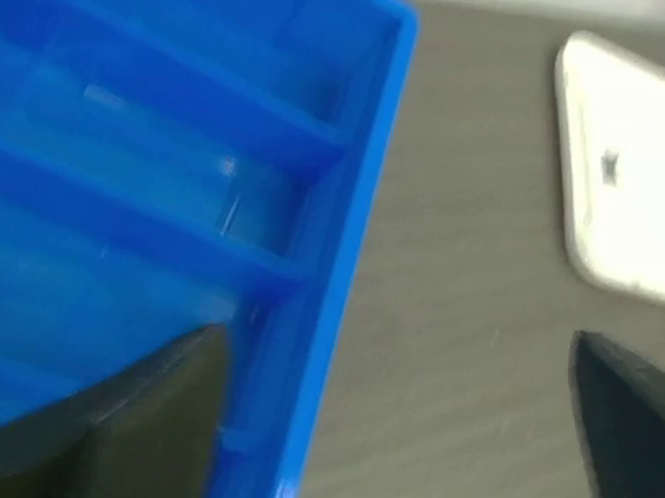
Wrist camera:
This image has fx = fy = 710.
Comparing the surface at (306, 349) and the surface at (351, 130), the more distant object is the surface at (351, 130).
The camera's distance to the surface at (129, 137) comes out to 38.9 centimeters.
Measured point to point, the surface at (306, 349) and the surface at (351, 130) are 14.2 centimeters apart.
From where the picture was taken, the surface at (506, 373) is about 45.3 centimeters away.
